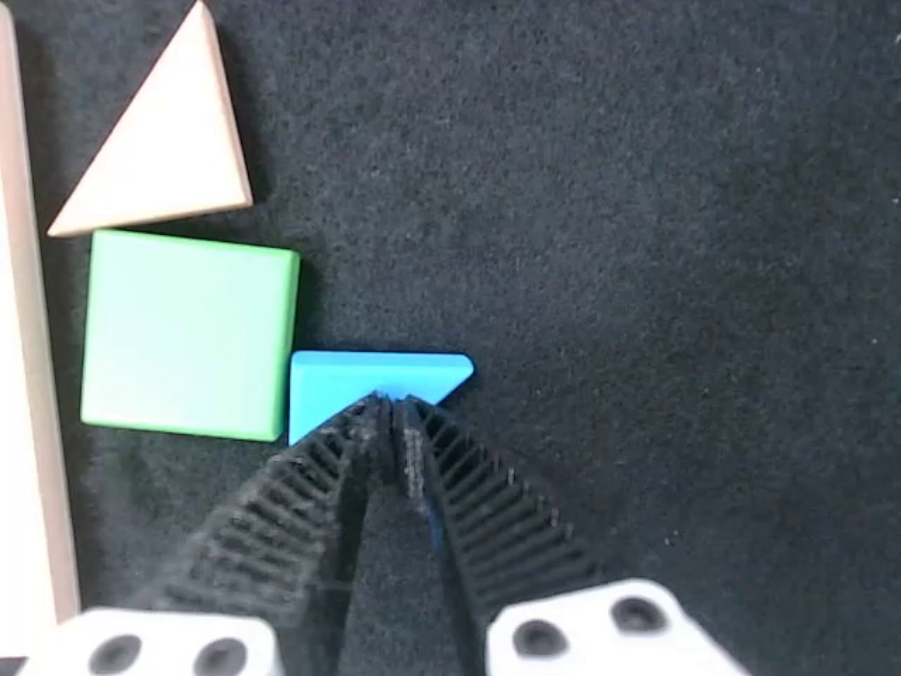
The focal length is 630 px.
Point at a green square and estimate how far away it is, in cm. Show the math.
Location: (189, 316)
Opposite edges: (87, 325), (290, 345)
Size in pixels = √((290 − 87)² + (345 − 325)²) = 204 px
True size ≈ 3.7 cm
Depth = focal length × true size ÷ size in pixels = 630 × 3.7 ÷ 204 = 11.4 cm
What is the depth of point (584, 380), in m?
0.134
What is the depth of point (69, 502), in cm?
13.1
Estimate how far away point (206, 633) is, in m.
0.074
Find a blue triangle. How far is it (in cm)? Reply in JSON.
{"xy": [330, 380], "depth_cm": 12.2}
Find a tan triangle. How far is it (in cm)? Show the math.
Location: (171, 162)
Opposite edges: (123, 116), (251, 199)
Size in pixels = √((251 − 123)² + (199 − 116)²) = 153 px
True size ≈ 2.7 cm
Depth = focal length × true size ÷ size in pixels = 630 × 2.7 ÷ 153 = 11.1 cm
